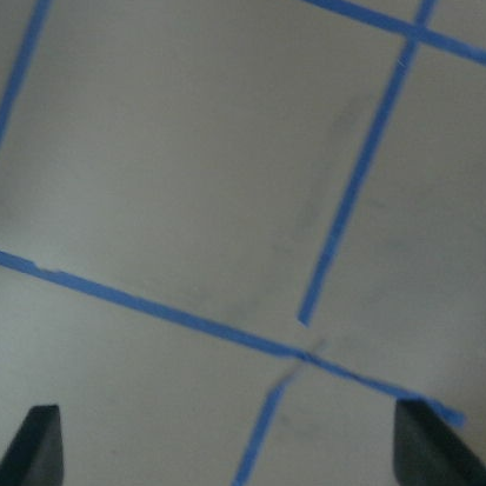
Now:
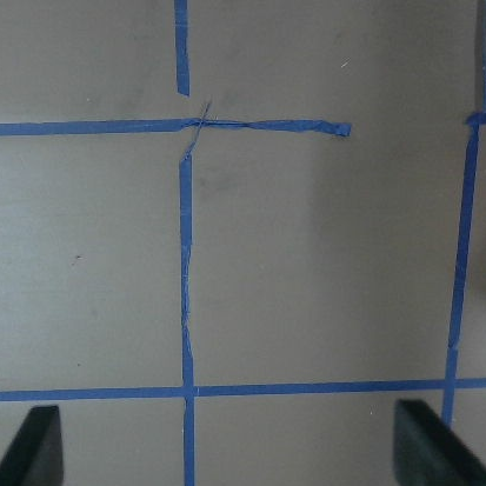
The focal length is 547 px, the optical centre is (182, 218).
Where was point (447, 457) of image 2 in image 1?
on the gripper
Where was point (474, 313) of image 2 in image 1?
out of view
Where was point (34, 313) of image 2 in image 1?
hidden
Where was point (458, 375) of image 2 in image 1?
out of view
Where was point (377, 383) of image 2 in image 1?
out of view
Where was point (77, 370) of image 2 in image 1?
out of view
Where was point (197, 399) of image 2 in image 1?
out of view
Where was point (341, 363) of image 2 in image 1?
out of view
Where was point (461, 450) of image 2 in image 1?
on the gripper
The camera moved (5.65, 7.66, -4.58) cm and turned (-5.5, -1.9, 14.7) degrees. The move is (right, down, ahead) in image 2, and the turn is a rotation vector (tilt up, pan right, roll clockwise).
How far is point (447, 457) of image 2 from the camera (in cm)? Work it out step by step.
In image 1: it moves with the camera, so can't triangulate
Depth ≈ 11.5 cm
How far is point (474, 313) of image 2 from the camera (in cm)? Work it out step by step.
In image 1: out of view, so can't triangulate
Depth ≈ 48.7 cm
